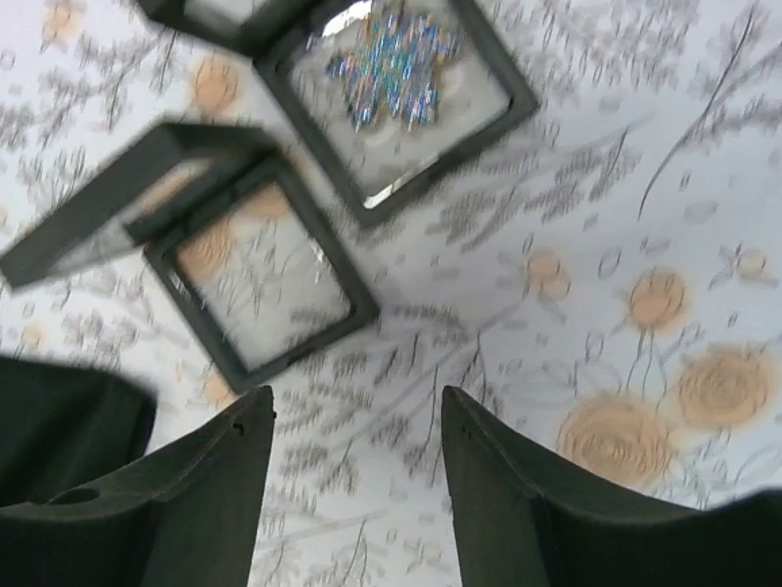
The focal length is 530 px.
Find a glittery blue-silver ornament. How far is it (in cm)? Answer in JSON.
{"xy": [391, 71], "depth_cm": 17.8}
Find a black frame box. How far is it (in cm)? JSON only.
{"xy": [379, 168], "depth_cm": 18.7}
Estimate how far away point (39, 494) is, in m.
0.25
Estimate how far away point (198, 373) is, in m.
0.23
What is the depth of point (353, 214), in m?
0.19
